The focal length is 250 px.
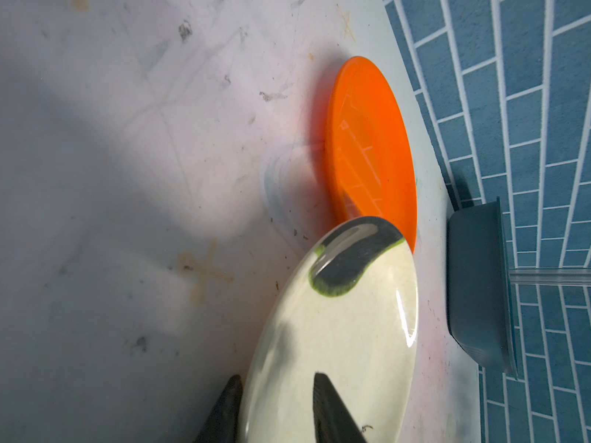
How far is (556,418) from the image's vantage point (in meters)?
0.58

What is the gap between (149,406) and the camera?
67mm

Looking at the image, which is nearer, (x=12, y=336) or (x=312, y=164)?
(x=12, y=336)

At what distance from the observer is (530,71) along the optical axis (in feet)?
1.14

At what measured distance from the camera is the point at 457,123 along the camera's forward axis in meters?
0.42

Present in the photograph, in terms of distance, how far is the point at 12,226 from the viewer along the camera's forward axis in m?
0.05

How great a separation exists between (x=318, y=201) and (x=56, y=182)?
0.12 metres

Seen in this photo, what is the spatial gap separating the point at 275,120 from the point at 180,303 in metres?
0.09

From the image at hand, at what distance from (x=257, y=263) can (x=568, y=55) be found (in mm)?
442

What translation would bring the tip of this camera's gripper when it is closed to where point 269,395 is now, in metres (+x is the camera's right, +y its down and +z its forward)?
(-0.002, 0.004, 0.001)

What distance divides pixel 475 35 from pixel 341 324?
374 mm

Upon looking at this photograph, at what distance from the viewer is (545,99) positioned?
37.1cm

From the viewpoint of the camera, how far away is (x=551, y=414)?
0.59 m

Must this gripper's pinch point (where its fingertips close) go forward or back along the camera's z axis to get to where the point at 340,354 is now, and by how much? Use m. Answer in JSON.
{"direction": "forward", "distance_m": 0.043}

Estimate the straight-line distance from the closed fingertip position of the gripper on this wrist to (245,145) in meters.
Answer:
0.09

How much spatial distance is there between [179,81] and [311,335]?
0.11m

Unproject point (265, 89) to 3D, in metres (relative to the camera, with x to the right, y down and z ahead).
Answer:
(-0.016, -0.061, 0.128)

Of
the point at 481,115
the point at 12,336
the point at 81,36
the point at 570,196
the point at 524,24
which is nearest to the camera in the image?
the point at 12,336

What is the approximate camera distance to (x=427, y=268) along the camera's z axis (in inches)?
13.30

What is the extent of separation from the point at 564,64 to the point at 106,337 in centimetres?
50.0

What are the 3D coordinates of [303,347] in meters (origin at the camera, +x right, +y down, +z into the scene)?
(0.003, 0.053, 0.107)

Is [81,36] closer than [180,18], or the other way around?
[81,36]

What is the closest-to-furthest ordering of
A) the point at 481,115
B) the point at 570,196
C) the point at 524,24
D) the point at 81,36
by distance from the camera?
the point at 81,36
the point at 524,24
the point at 481,115
the point at 570,196

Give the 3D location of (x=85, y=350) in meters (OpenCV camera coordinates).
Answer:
(-0.055, 0.031, 0.058)

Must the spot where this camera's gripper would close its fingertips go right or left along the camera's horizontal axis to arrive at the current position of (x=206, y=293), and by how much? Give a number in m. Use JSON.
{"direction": "left", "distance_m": 0.025}

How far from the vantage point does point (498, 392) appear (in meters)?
0.66

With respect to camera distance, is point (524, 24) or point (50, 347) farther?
point (524, 24)
